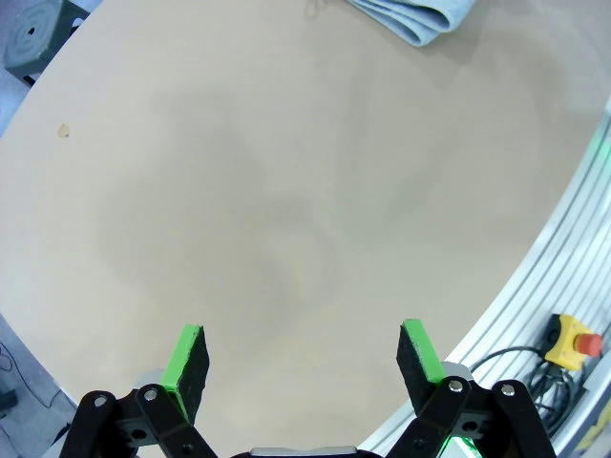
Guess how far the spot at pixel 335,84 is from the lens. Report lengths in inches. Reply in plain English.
12.8 inches or so.
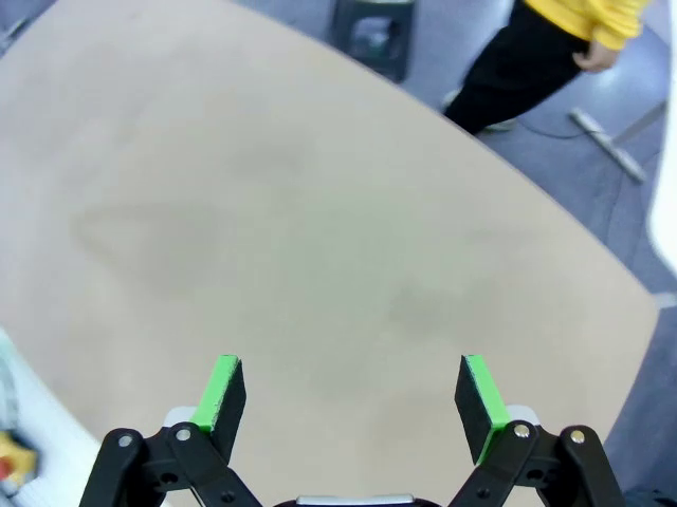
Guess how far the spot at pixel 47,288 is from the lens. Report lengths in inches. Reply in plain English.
15.5 inches or so.
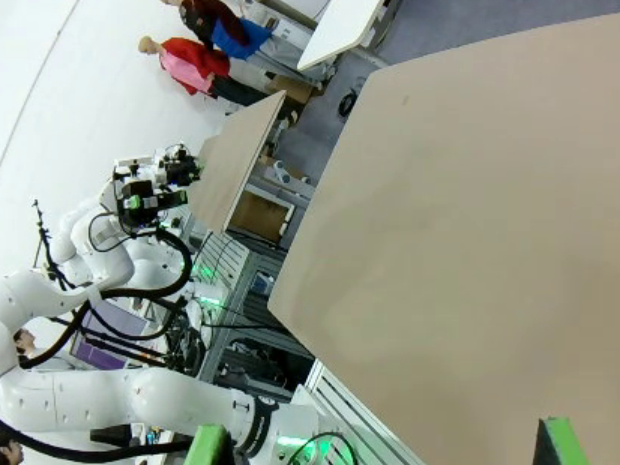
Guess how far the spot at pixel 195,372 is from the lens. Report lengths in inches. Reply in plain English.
82.2 inches or so.
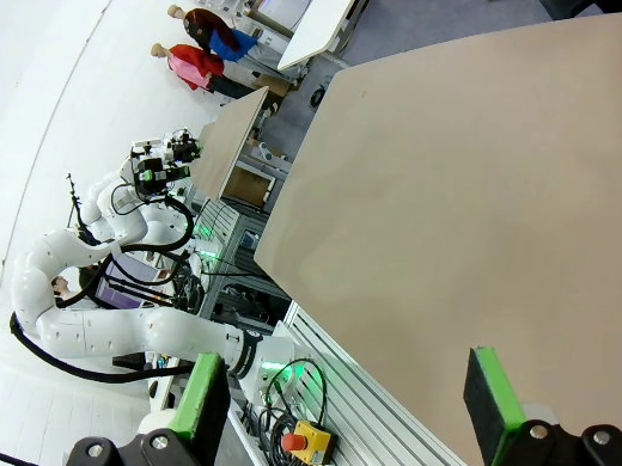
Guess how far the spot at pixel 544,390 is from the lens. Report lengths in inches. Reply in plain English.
14.7 inches or so.
